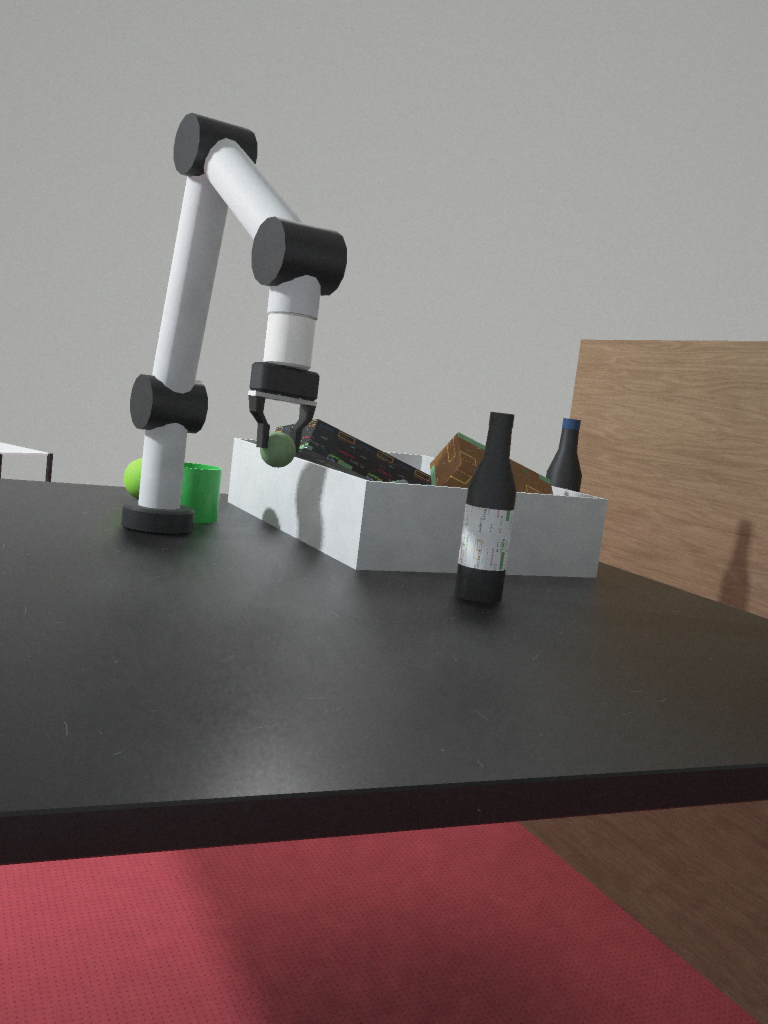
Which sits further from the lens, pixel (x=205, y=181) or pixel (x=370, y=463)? It's pixel (x=370, y=463).
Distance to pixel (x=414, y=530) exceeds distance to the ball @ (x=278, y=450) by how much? Just about 0.19 m.
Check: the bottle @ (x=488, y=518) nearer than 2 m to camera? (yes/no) Yes
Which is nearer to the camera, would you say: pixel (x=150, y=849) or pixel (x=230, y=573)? Pixel (x=150, y=849) sits closer.
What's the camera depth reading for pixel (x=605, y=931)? Approximately 1.94 m.
